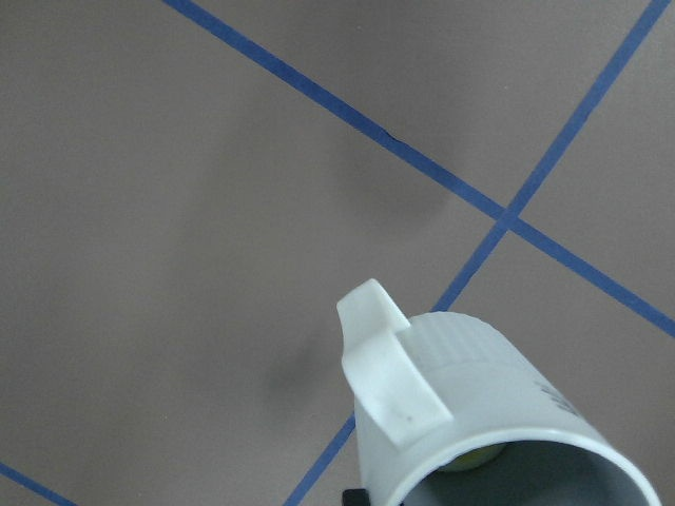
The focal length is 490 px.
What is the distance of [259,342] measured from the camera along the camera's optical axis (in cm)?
36.5

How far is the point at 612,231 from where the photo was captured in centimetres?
33.2

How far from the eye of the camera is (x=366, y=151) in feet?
1.073

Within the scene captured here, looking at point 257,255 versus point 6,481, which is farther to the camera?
point 6,481

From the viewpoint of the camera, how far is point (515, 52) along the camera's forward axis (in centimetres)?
30.7

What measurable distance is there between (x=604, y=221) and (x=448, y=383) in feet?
0.778

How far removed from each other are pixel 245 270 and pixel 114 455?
19.5 centimetres

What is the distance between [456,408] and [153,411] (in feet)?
1.022

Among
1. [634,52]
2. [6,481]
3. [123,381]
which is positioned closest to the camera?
[634,52]

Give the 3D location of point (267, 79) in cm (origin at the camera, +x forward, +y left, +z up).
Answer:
(31.9, 4.6, 11.5)

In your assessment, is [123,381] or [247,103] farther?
[123,381]

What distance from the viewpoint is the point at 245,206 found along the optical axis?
340 mm

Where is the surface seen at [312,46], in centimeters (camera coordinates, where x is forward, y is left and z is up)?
(31.3, 1.6, 13.3)

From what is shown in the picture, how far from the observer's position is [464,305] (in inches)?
13.78

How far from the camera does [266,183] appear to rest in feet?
1.102

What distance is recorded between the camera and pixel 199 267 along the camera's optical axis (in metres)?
0.353

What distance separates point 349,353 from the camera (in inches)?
6.14

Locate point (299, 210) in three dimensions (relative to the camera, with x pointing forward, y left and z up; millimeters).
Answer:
(339, 27, 32)

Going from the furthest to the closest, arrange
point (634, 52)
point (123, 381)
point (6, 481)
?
point (6, 481) > point (123, 381) > point (634, 52)

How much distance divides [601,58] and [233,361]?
32.3 cm

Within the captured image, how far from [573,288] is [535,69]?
0.150 meters

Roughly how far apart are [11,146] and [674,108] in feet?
1.448
